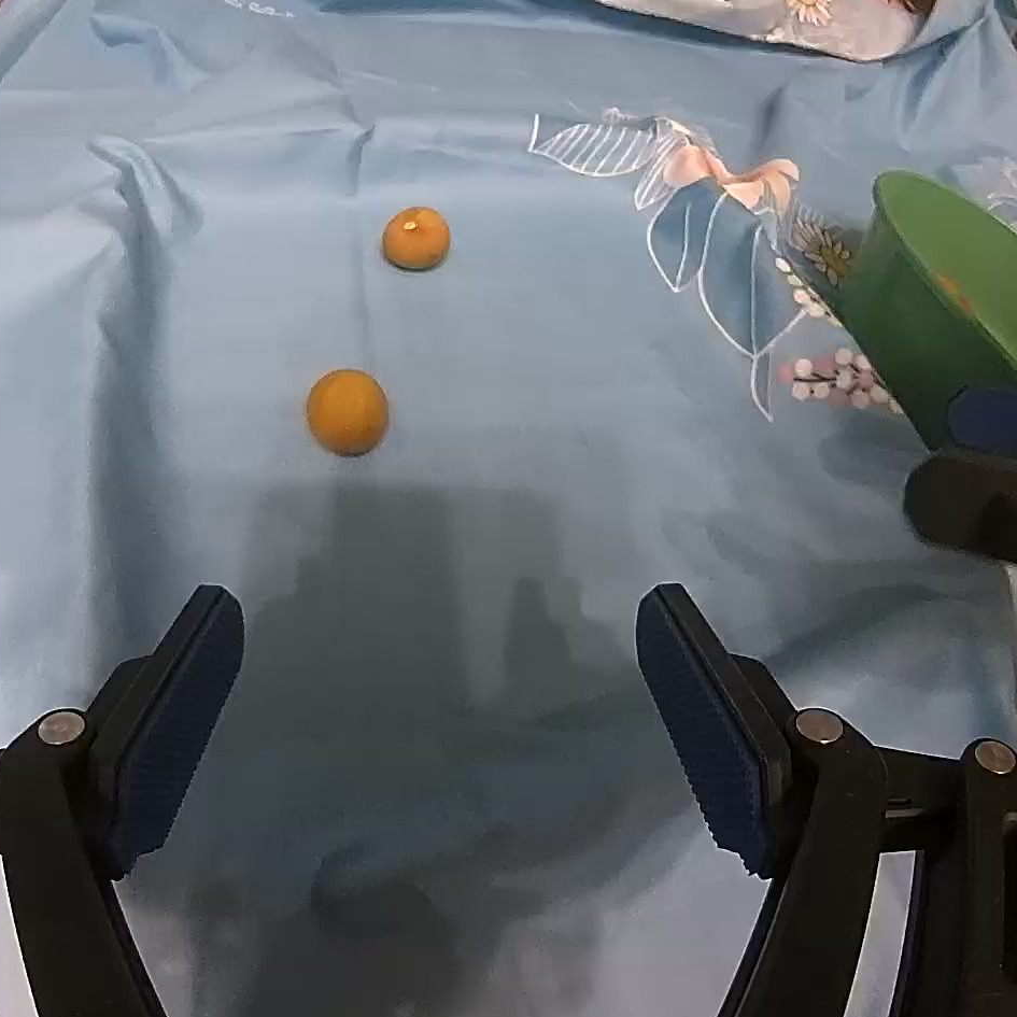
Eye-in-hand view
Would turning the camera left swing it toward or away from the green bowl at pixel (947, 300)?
away from
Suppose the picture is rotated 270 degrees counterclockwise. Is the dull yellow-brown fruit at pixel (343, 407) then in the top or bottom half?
top
